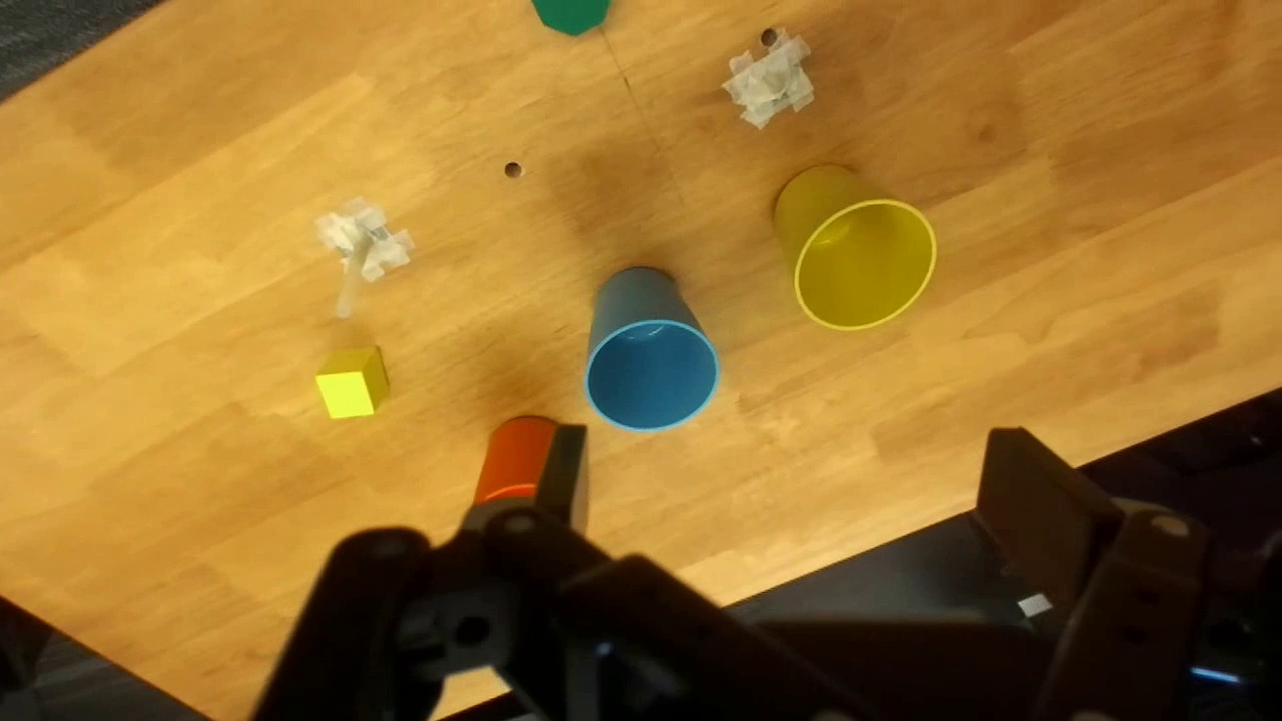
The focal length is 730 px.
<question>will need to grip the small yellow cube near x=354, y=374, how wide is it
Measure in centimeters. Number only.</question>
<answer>4.1</answer>
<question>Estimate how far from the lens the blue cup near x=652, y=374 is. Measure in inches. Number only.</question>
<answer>18.4</answer>
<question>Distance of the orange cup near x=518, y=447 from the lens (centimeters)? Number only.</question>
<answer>49.3</answer>
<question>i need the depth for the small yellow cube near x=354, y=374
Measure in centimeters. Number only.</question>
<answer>45.7</answer>
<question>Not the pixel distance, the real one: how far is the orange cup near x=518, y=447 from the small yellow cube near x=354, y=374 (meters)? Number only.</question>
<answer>0.114</answer>
